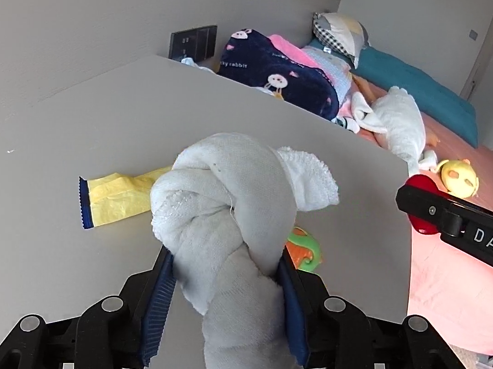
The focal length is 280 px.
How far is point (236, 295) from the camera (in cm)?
8.7
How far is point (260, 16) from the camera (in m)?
0.821
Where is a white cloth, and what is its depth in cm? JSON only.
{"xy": [230, 196], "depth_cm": 9.7}
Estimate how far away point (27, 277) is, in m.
0.160
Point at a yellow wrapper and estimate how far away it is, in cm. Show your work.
Pixel: (116, 196)
Edge pixels: (123, 174), (129, 216)
Size in pixels = √((129 − 123)² + (216 − 174)²) = 42 px
Physical size ≈ 3.3 cm
Depth = focal length × physical size ÷ size in pixels = 280 × 3.3 ÷ 42 = 22.0 cm
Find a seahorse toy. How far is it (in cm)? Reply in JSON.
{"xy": [304, 250], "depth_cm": 20.2}
